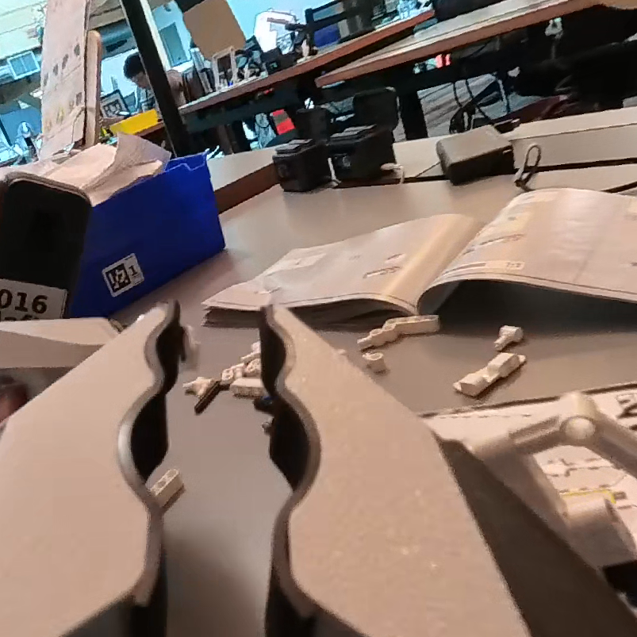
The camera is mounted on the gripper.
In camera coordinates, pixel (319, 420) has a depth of 0.097 m.
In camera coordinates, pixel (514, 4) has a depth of 2.276 m.
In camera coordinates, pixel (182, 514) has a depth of 0.286 m.
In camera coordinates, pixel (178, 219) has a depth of 0.649 m.
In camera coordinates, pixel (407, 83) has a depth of 2.371 m.
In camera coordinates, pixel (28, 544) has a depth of 0.070 m.
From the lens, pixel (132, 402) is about 0.096 m away.
